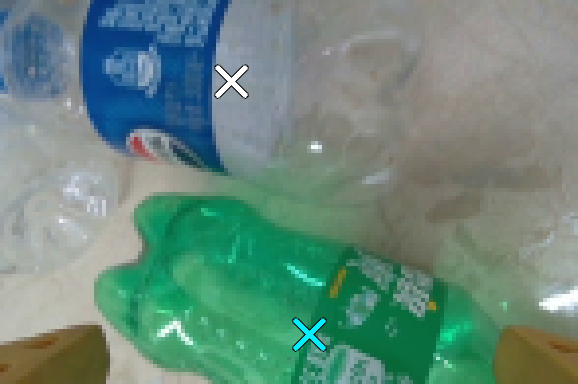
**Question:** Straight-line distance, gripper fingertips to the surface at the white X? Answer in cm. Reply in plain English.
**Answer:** About 6.6 cm straight-line.

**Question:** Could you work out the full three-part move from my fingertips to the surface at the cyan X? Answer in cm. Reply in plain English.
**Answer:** The fingertips need to go 0.2 cm right, 0.3 cm up and 0.1 cm forward.

